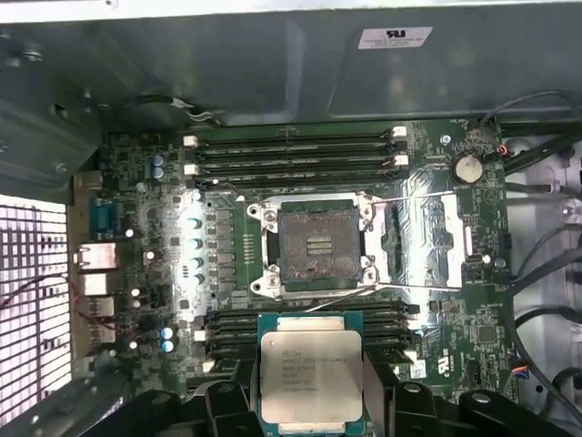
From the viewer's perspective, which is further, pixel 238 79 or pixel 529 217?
pixel 529 217

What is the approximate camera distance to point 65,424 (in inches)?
7.70

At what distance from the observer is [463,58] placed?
7.15 inches

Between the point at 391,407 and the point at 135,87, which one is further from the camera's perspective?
the point at 135,87

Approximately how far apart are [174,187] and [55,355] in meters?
0.131

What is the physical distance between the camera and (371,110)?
0.254 meters

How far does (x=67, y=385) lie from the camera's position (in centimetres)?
22.0

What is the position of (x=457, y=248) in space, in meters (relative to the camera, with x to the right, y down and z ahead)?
(0.125, 0.019, 0.267)

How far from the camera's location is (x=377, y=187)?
26.9cm

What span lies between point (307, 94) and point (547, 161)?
212mm

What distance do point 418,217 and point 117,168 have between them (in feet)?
0.748

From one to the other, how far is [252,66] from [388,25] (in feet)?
0.225

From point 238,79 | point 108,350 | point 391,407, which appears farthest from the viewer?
point 108,350

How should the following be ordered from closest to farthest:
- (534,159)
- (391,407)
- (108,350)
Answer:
(391,407) < (108,350) < (534,159)

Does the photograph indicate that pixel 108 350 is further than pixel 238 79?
Yes

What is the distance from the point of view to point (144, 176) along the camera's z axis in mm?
268

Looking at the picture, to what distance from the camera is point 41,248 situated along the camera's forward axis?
0.671 feet

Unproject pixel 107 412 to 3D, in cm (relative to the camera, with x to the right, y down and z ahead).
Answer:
(-11.5, 11.9, 22.5)

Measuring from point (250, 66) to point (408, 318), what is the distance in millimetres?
193

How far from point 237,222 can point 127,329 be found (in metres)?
0.111

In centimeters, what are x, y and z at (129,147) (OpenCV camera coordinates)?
(-12.0, -5.7, 26.9)

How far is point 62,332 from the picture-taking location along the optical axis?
0.218 metres

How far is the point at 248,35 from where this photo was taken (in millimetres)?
150
